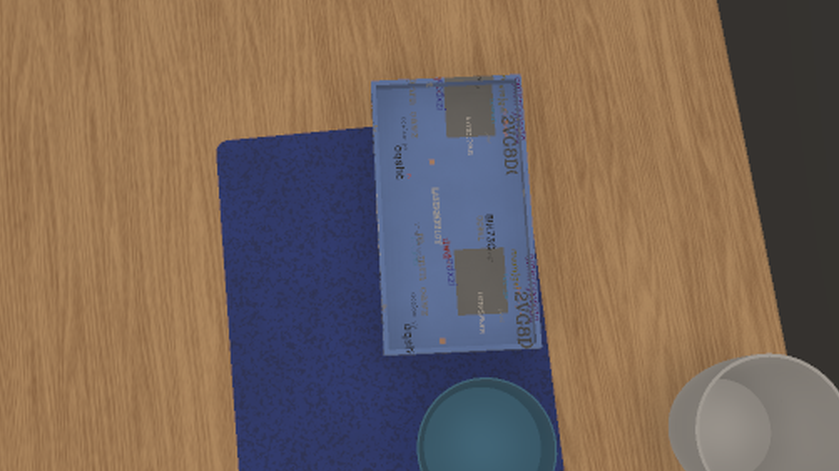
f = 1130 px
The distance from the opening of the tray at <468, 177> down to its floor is 1.2cm.
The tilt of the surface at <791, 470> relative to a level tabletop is 82°.
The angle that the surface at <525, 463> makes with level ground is 0°.
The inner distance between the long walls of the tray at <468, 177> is 10.4cm.
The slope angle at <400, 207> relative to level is 0°.
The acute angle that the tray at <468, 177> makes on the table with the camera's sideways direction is 87°.
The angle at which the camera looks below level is 81°.
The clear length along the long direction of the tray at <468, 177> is 19.2cm.
